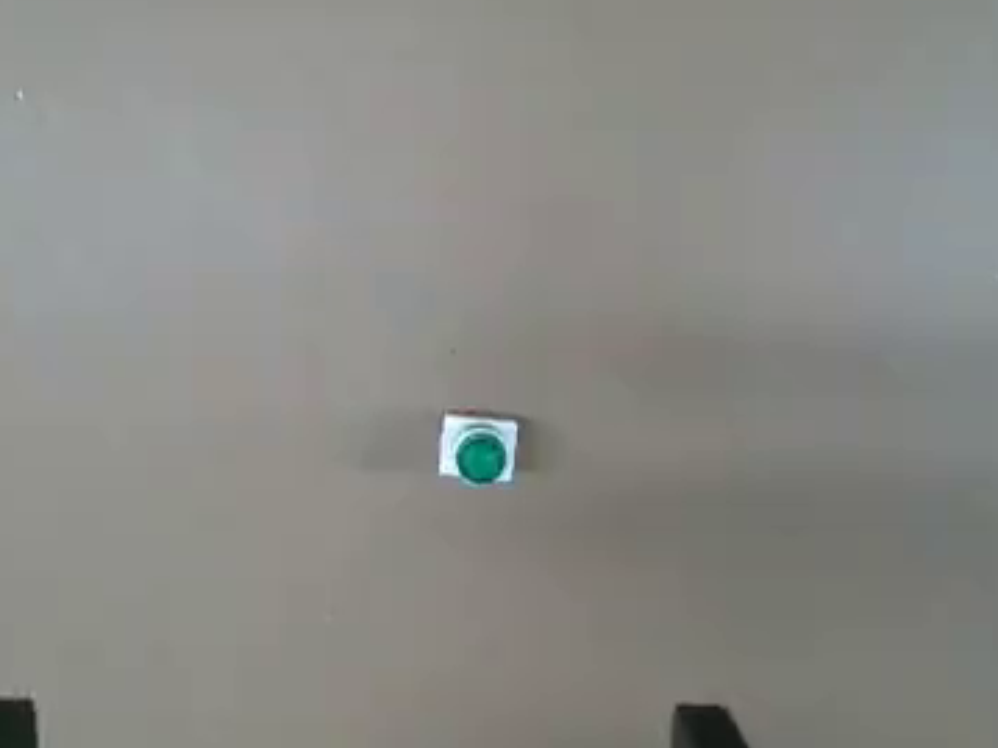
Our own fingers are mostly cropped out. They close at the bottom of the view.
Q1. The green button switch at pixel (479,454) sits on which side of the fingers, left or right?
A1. right

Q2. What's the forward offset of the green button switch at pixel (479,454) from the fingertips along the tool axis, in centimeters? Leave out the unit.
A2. 37.0

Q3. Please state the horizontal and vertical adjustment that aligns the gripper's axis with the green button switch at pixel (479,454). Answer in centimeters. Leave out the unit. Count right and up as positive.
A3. (3.1, -3.7)

